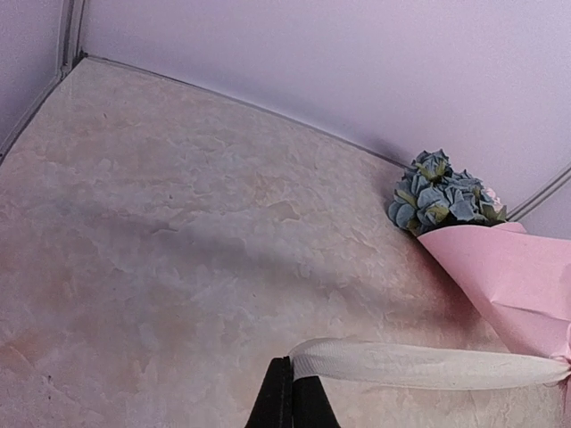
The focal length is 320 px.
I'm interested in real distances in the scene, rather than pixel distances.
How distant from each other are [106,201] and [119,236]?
0.042 metres

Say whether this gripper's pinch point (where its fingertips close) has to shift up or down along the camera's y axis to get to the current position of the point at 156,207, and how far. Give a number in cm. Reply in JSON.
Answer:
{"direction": "up", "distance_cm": 5.8}

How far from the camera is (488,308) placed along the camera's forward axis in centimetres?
33.7

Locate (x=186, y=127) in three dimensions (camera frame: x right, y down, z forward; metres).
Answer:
(-0.129, -0.112, 0.382)

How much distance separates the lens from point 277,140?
457 millimetres

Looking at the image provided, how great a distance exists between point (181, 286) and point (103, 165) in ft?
0.511

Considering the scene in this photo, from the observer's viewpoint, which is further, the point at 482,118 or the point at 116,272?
the point at 482,118

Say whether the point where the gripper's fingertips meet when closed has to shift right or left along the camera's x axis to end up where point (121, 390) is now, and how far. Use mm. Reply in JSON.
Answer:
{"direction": "left", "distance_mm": 126}

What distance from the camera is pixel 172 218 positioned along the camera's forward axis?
302 millimetres

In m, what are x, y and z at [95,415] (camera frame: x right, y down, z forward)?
(-0.141, 0.148, 0.169)

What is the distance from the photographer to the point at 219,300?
0.277 meters

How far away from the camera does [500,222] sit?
17.06 inches

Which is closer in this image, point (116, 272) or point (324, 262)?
point (116, 272)

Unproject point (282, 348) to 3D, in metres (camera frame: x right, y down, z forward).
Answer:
(-0.004, 0.125, 0.277)

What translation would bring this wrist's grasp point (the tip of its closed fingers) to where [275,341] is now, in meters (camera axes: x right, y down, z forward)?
(-0.012, 0.067, 0.184)

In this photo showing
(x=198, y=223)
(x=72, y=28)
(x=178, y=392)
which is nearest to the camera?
(x=178, y=392)

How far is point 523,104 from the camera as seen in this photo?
508 millimetres

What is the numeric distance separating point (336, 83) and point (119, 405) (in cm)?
51.6

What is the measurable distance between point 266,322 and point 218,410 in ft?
0.316

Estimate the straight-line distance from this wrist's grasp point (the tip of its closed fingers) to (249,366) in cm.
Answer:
18.2

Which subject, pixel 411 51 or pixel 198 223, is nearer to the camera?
pixel 198 223

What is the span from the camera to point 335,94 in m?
0.506

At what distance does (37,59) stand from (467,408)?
0.787m

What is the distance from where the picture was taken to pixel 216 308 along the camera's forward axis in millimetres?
271

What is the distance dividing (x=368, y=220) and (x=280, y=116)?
22.9cm

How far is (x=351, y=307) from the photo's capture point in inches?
13.58

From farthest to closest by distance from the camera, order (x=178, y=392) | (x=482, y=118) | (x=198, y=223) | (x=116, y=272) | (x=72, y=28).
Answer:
(x=482, y=118)
(x=72, y=28)
(x=198, y=223)
(x=116, y=272)
(x=178, y=392)
